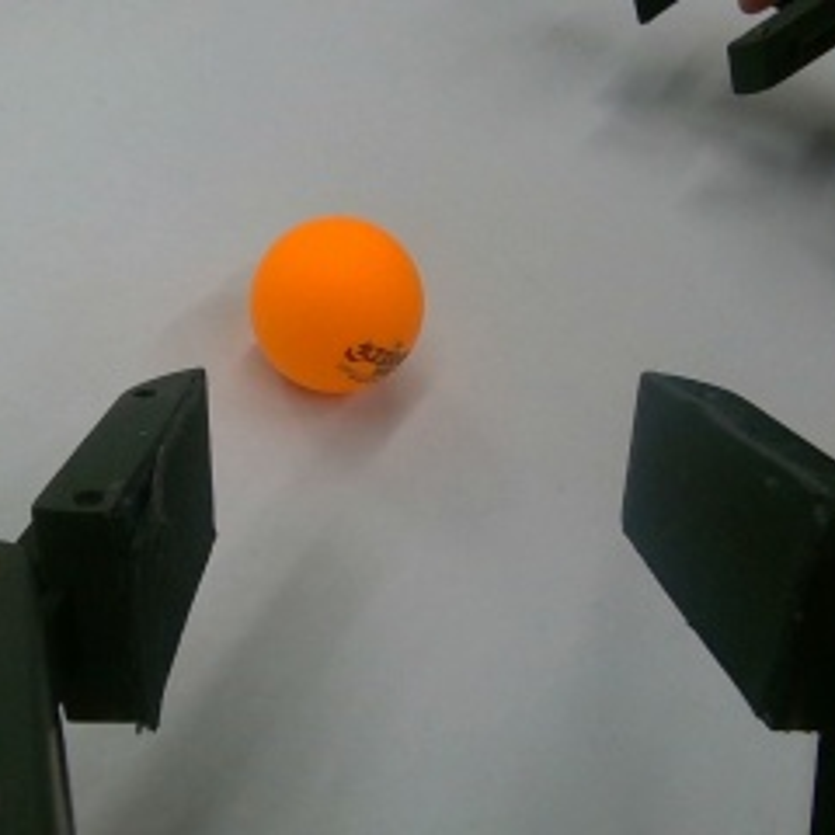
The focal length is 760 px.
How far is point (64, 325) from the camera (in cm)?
18.2
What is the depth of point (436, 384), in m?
0.198
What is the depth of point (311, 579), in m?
0.156
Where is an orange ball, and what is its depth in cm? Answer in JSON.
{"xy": [335, 287], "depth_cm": 16.2}
